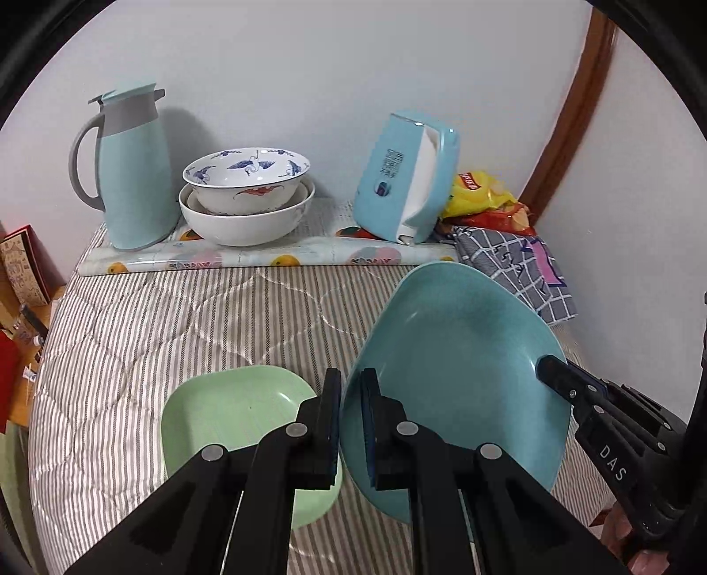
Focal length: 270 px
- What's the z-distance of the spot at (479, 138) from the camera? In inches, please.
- 17.6 in.
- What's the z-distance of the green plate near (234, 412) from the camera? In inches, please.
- 8.6 in.
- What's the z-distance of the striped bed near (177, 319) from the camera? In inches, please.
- 10.6 in.
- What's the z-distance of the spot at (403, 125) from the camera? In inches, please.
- 12.3 in.
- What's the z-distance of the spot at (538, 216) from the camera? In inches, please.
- 22.9 in.
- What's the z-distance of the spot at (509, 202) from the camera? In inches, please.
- 17.3 in.
